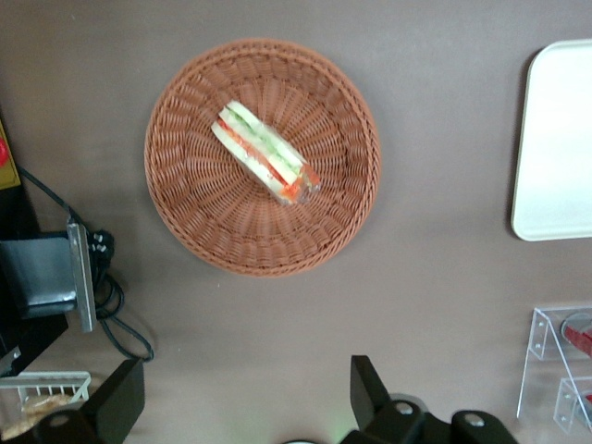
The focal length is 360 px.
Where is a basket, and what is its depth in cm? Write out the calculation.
Location: (186, 213)
Edges: (262, 40), (262, 276)
Span in pixels = 276 − 40 = 236 px
Physical span ≈ 29.1 cm
Distance from the camera = focal length × physical span ÷ span in pixels = 360 × 29.1 ÷ 236 = 44.4 cm
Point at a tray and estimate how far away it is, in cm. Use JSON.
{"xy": [556, 186], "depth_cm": 51.2}
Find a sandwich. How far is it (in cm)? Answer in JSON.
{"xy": [266, 165], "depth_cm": 39.2}
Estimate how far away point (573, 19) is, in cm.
45.4
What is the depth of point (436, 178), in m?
0.510
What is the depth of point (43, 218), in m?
0.517
